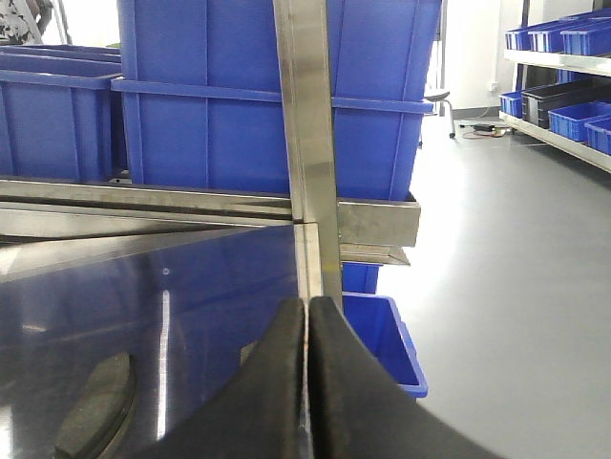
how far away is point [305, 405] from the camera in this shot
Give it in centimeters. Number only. 9.9
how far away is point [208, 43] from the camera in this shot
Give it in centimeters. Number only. 67.3
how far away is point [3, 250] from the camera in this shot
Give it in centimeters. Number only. 64.3
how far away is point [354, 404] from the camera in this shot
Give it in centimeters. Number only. 7.2
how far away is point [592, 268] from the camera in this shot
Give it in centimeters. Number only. 212.0
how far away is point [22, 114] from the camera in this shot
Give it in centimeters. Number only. 71.1
